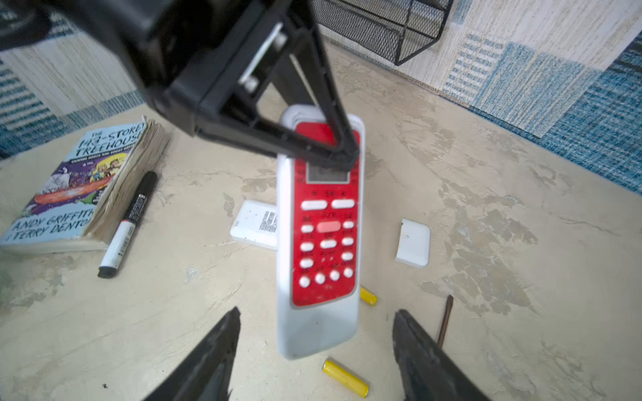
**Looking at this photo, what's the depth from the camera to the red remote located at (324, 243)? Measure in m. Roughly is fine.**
0.13 m.

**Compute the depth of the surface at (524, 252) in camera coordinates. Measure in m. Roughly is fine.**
0.28 m.

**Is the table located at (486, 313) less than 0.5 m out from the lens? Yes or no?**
Yes.

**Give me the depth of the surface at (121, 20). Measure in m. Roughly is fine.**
0.05 m.

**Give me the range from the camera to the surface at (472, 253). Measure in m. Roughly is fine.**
0.28 m.

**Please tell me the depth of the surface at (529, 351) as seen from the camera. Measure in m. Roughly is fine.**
0.22 m.

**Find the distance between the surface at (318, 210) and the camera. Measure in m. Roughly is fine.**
0.12 m.

